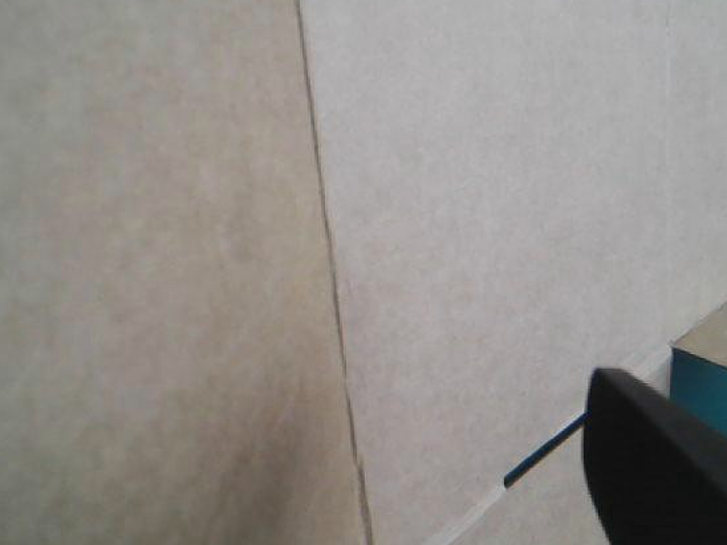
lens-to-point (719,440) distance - 9.0 centimetres
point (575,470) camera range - 24.5 centimetres
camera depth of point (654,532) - 9.6 centimetres
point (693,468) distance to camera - 8.4 centimetres
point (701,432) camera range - 9.2 centimetres
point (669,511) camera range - 9.1 centimetres
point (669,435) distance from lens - 9.1 centimetres
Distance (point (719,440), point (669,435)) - 0.6 centimetres
